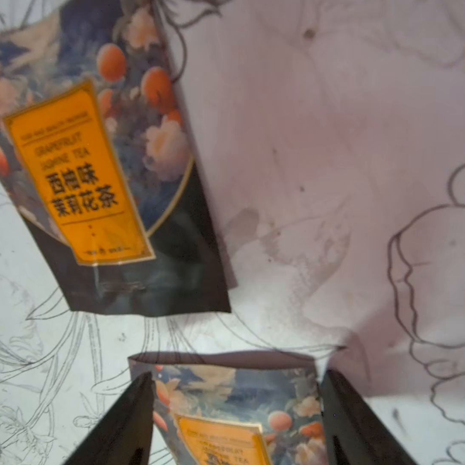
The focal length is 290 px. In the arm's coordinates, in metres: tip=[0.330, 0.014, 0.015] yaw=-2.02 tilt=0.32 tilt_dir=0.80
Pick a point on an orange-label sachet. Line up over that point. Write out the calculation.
Orange-label sachet: pixel (234, 429)
Where the gripper would land: (246, 371)
Error right in the picture ≈ -0.004 m
Error up in the picture ≈ -0.026 m
Picture right, in the arm's axes = (cos(yaw), sin(yaw)) = (cos(-2.02), sin(-2.02)) = (-0.434, -0.901)
Picture up, in the arm's axes = (-sin(yaw), cos(yaw)) = (0.901, -0.434)
Move = error right × picture right + error up × picture up = -0.004 × (-0.434, -0.901) + (-0.026) × (0.901, -0.434) = (-0.022, 0.015) m
Target = tip + move = (0.330, 0.014) + (-0.022, 0.015) = (0.308, 0.029) m
Distance to move = √((-0.022)² + 0.015²) = 0.027 m
Already lined up (within 0.02 m)? 0.027 ≥ 0.02, so no
